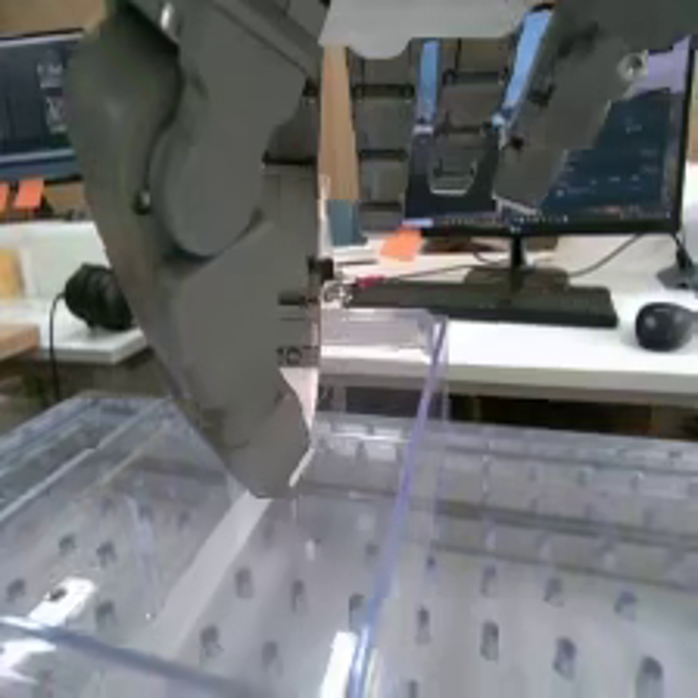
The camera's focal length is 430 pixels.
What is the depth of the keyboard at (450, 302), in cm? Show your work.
Actual span ~ 42.7 cm
Opposite edges: (353, 299), (612, 308)
Span in the image = sqrt((612 - 353)**2 + (308 - 299)**2) = 259 px
Distance from the camera = focal length * actual span / span in the image = 430 * 42.7 / 259 = 70.9 cm
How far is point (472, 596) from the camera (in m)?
0.165
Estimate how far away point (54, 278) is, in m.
1.015
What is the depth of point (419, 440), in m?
0.123
